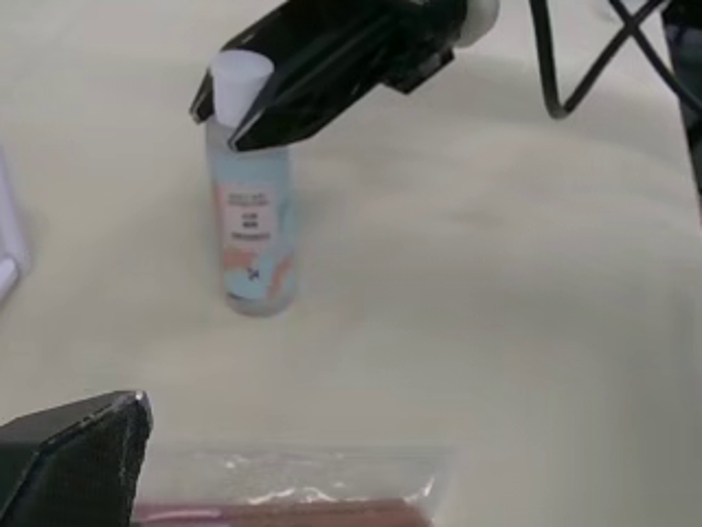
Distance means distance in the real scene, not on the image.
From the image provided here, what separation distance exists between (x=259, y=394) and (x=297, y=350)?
0.096 ft

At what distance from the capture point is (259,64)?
0.321 meters

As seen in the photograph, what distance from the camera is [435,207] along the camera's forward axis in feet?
1.463

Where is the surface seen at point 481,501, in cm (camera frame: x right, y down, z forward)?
(4.7, 8.5, 30.3)

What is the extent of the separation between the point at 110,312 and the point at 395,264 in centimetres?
13.1

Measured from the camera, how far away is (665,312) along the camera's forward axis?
15.52 inches

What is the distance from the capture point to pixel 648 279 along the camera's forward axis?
41.3 cm

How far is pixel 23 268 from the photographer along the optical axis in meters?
0.372

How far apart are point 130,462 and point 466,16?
27.0 centimetres

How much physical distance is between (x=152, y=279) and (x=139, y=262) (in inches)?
0.57

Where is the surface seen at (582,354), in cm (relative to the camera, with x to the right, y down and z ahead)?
(9.9, 3.9, 36.8)

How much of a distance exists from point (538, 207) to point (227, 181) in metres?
0.185

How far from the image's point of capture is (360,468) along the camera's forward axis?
312 mm

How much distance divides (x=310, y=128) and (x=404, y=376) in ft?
0.347

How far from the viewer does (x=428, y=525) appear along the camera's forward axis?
0.292 metres

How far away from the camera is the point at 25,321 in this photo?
0.367 metres

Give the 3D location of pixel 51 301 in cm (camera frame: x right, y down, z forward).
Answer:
(-13.1, 1.7, 37.8)

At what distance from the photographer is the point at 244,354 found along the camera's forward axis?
358 millimetres
